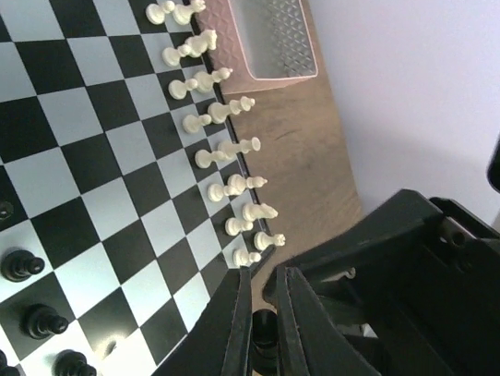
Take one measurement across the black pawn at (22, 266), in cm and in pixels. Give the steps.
Actual span ~ 1.5 cm
Opposite edges: (15, 251), (28, 278)
Span in the image = sqrt((28 - 15)**2 + (278 - 251)**2) = 30 px
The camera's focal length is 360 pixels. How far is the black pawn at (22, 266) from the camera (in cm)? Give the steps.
Distance from the camera = focal length * actual span / span in the image = 360 * 1.5 / 30 = 18.0 cm
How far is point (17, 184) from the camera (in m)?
0.19
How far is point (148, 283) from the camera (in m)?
0.25
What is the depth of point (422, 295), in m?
0.15
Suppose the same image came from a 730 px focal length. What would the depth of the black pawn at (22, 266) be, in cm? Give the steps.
Distance from the camera = focal length * actual span / span in the image = 730 * 1.5 / 30 = 36.5 cm
